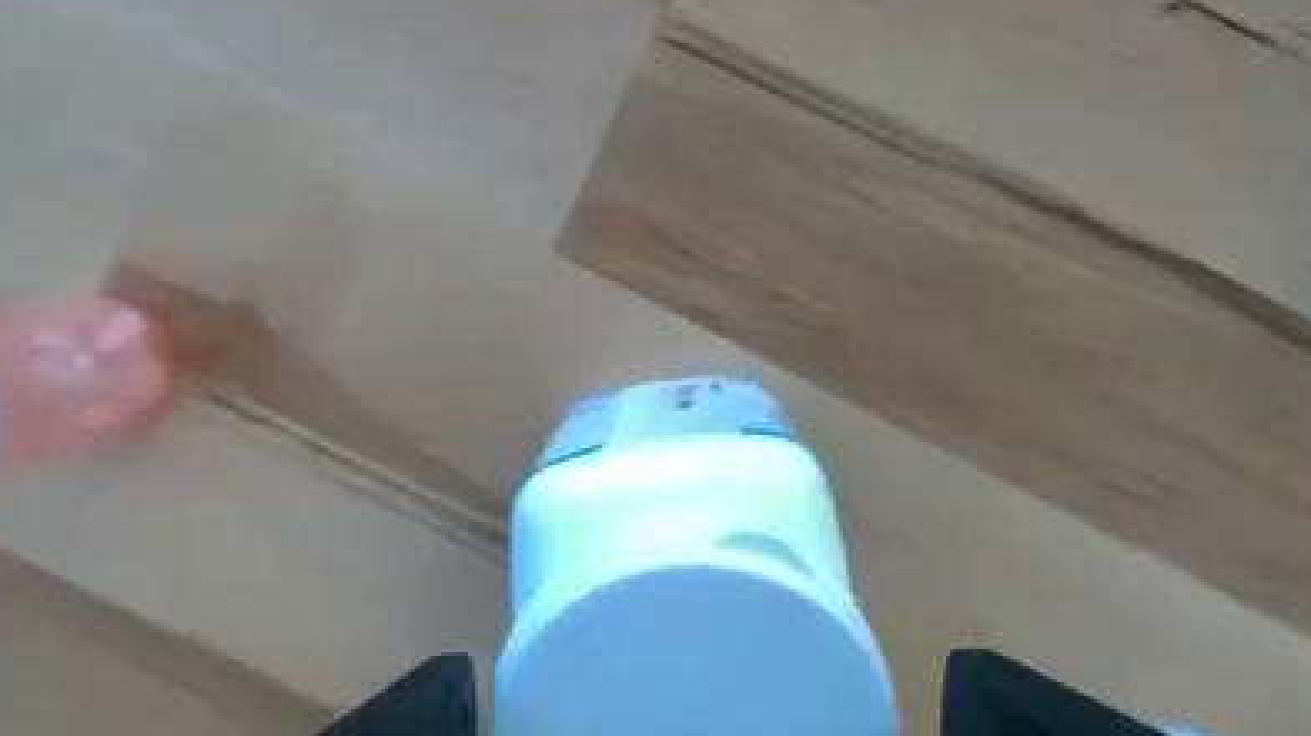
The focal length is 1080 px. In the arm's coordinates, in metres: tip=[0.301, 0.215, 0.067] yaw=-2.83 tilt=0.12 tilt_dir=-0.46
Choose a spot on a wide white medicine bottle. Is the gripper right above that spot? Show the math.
Wide white medicine bottle: at (700, 710)
Where the gripper would land: (727, 693)
Offset right in the picture ≈ -0.002 m
Offset up in the picture ≈ 0.003 m
Picture right, in the arm's axes = (cos(yaw), sin(yaw)) = (cos(-2.83), sin(-2.83)) = (-0.952, -0.307)
Picture up, in the arm's axes = (-sin(yaw), cos(yaw)) = (0.307, -0.952)
Move = offset right * picture right + offset up * picture up = -0.002 * (-0.952, -0.307) + 0.003 * (0.307, -0.952) = (0.003, -0.002) m
Goal = tip + move = (0.301, 0.215) + (0.003, -0.002) = (0.304, 0.213) m
Length of the move = sqrt(0.003^2 + (-0.002)^2) = 0.004 m
Lined up (within 0.02 m)? 0.004 < 0.02, so yes
